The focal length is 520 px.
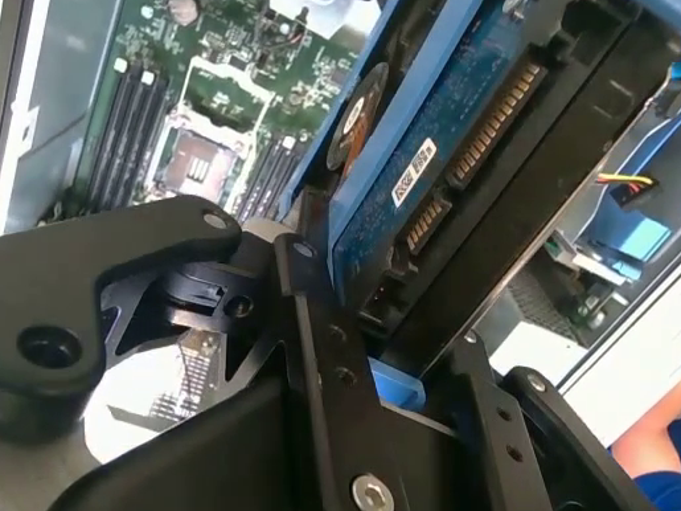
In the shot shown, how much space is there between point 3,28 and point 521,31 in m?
0.264

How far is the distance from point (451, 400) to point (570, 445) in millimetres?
24

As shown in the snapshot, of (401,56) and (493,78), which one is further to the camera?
(401,56)

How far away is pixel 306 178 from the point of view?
0.606ft

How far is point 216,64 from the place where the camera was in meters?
0.409

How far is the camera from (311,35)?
40.2cm

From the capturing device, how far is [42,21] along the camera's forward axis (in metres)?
0.261

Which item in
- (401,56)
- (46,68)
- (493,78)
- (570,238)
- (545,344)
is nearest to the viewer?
(493,78)

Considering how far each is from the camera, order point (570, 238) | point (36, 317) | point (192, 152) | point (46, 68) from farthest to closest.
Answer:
point (192, 152)
point (570, 238)
point (46, 68)
point (36, 317)

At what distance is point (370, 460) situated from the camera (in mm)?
69

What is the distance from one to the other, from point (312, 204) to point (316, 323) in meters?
0.062

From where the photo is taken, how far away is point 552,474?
0.327 ft

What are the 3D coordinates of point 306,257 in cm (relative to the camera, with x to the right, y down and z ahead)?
(-0.7, 0.0, 10.9)

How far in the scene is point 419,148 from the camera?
0.359 ft

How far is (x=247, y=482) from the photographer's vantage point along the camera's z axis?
0.216ft

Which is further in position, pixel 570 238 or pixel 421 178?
pixel 570 238

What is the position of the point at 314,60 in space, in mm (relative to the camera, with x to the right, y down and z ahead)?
(-21, -153, 412)

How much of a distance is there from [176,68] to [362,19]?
15.0 cm

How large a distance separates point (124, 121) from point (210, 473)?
0.420 metres

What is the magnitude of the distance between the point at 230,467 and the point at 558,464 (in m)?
0.066

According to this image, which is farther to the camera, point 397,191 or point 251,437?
point 397,191

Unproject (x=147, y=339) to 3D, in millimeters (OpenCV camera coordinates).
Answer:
(-35, 15, 95)

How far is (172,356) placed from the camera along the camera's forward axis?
57.4 cm
